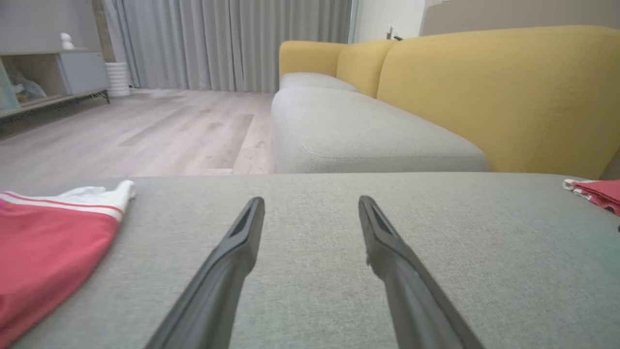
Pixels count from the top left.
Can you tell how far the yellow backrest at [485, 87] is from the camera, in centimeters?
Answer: about 73.1 centimeters
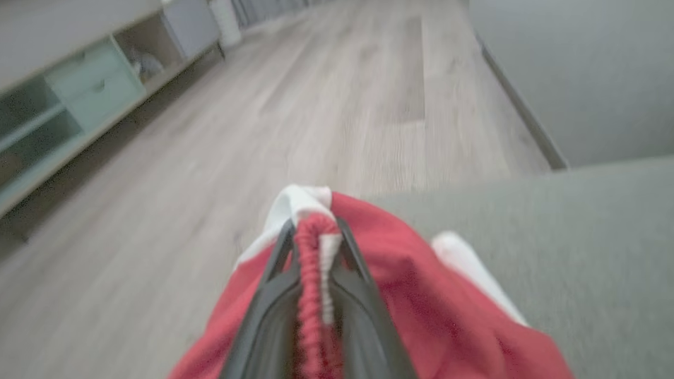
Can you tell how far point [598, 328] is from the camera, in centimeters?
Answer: about 17.2 centimeters
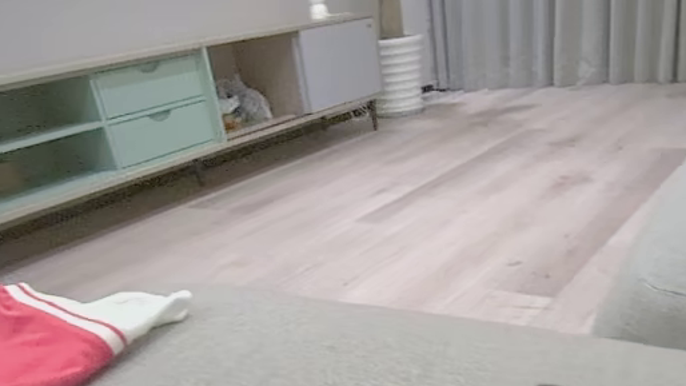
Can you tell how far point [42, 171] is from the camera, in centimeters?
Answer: about 232.7 centimeters
